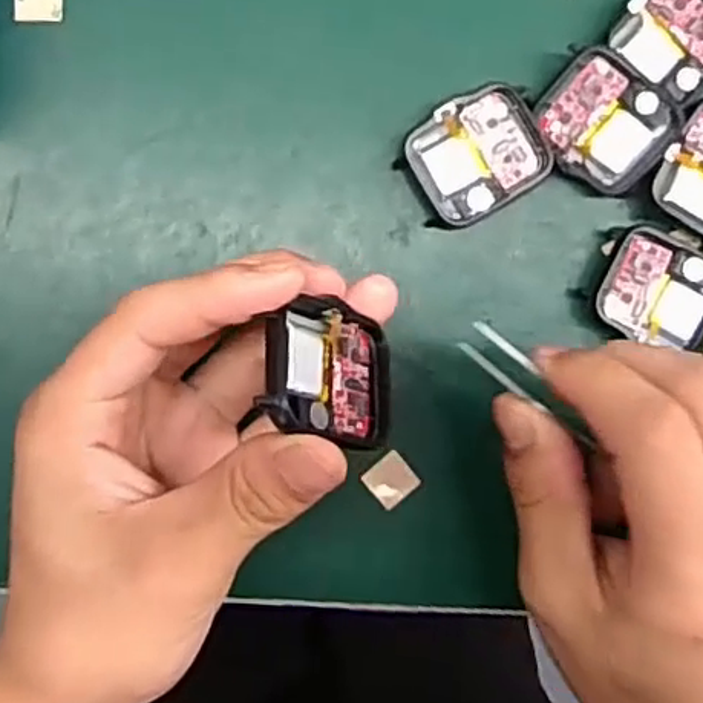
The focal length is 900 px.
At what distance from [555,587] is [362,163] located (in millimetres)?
148

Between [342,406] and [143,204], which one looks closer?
[342,406]

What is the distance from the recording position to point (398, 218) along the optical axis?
307 millimetres

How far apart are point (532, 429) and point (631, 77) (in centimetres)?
12.6

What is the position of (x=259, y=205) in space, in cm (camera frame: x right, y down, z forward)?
(-3.1, -4.9, 30.1)

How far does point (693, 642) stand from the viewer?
23.2cm

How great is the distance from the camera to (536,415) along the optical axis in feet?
0.838

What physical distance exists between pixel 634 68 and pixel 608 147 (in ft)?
0.087

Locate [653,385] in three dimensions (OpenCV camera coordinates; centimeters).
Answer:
(7.8, 0.9, 23.6)

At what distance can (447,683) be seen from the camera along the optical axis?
18.56 inches

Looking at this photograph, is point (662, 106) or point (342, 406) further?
point (662, 106)

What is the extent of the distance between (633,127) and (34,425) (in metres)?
0.211

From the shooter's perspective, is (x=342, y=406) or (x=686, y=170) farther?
(x=686, y=170)

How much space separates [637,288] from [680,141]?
51 mm

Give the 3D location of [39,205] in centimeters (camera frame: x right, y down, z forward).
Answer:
(-10.3, -4.8, 29.2)

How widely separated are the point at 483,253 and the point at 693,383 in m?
0.096

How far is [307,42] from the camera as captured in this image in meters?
0.301

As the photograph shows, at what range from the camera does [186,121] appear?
296 mm

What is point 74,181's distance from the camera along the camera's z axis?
0.962ft

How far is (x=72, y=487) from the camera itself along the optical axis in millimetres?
234

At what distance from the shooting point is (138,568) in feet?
0.746
